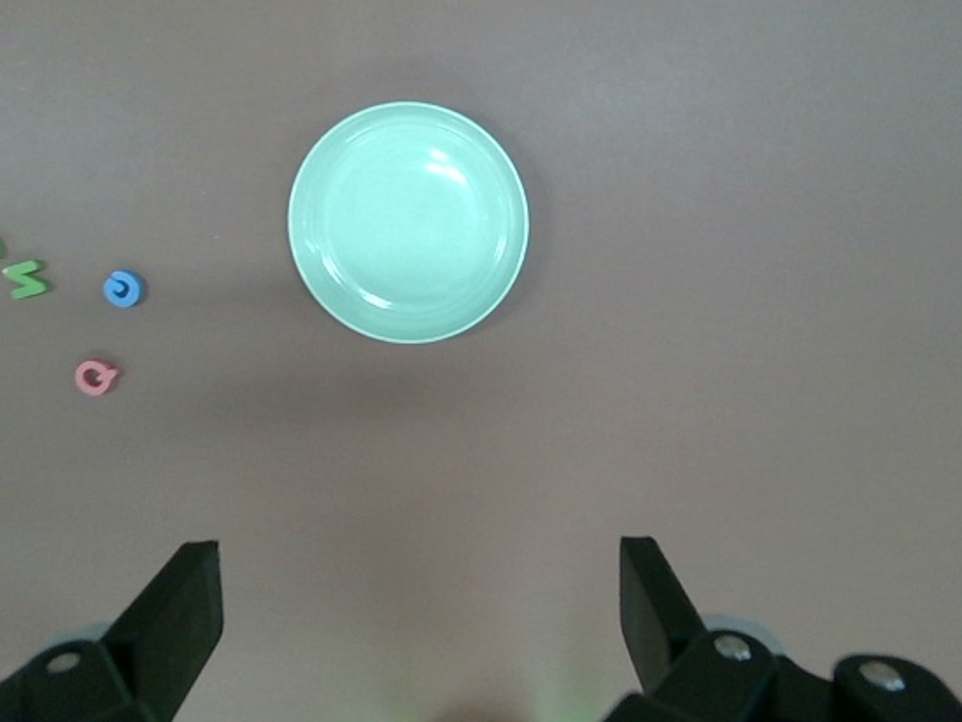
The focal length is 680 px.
Input: What's the round mint-green plate's width, in inches? Return JSON.
Output: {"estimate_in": 8}
Input: What's the distance to the round mint-green plate from the camera position, in inches? Return JSON.
Output: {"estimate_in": 23}
